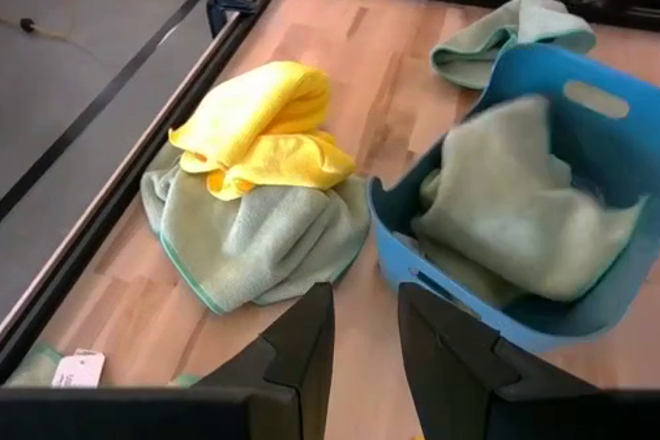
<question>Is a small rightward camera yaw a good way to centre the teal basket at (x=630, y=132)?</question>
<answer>Yes</answer>
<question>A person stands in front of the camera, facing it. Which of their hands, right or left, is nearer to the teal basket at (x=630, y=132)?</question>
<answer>Left</answer>
